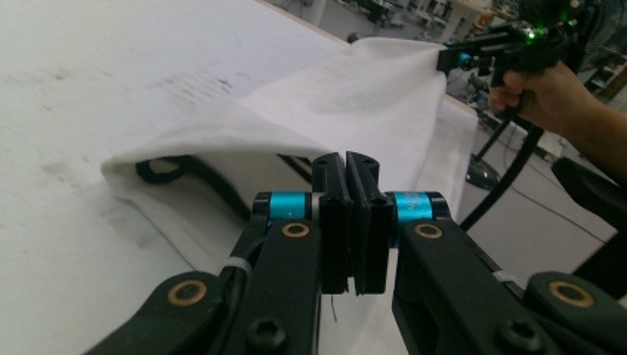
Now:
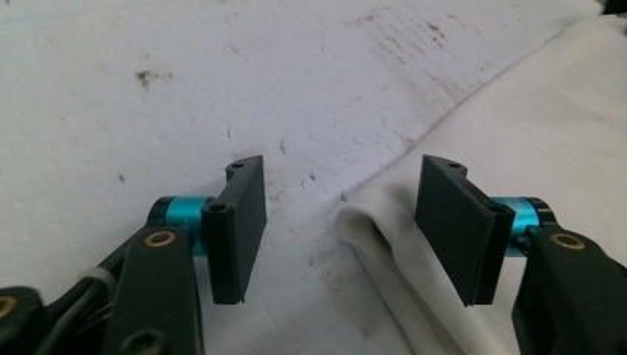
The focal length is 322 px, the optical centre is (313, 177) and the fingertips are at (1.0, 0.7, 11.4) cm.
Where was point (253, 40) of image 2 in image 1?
[66, 102]
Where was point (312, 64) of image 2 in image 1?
[116, 111]
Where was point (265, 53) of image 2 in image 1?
[75, 109]
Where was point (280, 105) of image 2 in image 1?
[85, 136]
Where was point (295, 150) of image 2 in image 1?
[96, 159]
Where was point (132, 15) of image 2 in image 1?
out of view
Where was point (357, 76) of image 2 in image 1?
[153, 115]
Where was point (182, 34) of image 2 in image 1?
[1, 103]
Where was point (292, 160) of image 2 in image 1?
[92, 164]
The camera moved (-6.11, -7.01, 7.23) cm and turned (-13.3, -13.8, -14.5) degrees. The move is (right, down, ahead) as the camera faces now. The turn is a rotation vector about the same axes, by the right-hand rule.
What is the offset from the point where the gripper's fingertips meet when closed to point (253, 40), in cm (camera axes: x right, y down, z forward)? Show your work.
Same point in image 1: (66, 102)
Lens distortion: small
With the camera's turn undone = (66, 102) rotated by (13.3, 13.8, 14.5) degrees = (187, -16)
Shift in x = 187 - 253 = -66 px
Pixels from centre = 187 - 313 = -126 px
Depth = (focal length · move right - pixels from centre · move ahead) / shift = (322 · (-6.11) - (-126) · 7.23) / (-66) = (-1967.42 - (-910.98)) / (-66) = -1056.44 / (-66) = 16.0 cm
Right of the camera = (x - centre x) · depth / focal length = (253 - 313) · 16.0 / 322 = -3.0 cm
Down from the camera = (y - centre y) · depth / focal length = (40 - 177) · 16.0 / 322 = -6.8 cm
From the fingertips = (right, down, depth) - fingertips = (-3.0, -6.8, 16.0) - (1.0, 0.7, 11.4) = (-4.0, -7.5, 4.6) cm
Between the fingers? no
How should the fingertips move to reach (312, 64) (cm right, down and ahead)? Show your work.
Same point in image 1: (116, 111)
Lens distortion: small
With the camera's turn undone = (116, 111) rotated by (13.3, 13.8, 14.5) degrees = (228, 1)
Shift in x = 228 - 312 = -84 px
Pixels from centre = 228 - 313 = -85 px
Depth = (focal length · move right - pixels from centre · move ahead) / shift = (322 · (-6.11) - (-85) · 7.23) / (-84) = (-1967.42 - (-614.55)) / (-84) = -1352.87 / (-84) = 16.1 cm
Right of the camera = (x - centre x) · depth / focal length = (312 - 313) · 16.1 / 322 = -0.1 cm
Down from the camera = (y - centre y) · depth / focal length = (64 - 177) · 16.1 / 322 = -5.7 cm
From the fingertips = (right, down, depth) - fingertips = (-0.1, -5.7, 16.1) - (1.0, 0.7, 11.4) = (-1.1, -6.4, 4.7) cm
Between the fingers? no
